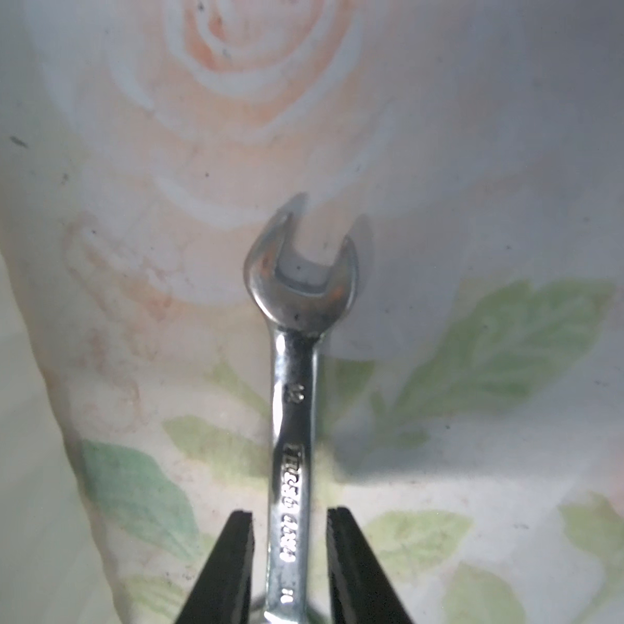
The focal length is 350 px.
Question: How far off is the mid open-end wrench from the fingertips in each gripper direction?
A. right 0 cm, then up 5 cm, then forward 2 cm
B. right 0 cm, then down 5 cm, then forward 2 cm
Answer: A. right 0 cm, then up 5 cm, then forward 2 cm

